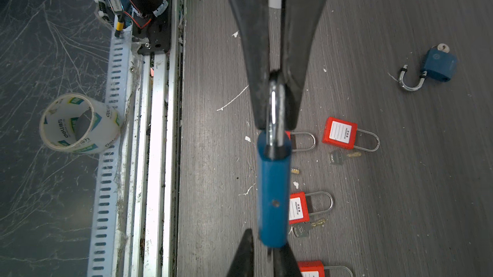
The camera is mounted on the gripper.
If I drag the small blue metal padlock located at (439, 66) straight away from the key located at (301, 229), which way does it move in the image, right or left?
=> right
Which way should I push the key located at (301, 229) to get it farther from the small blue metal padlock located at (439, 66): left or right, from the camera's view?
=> left
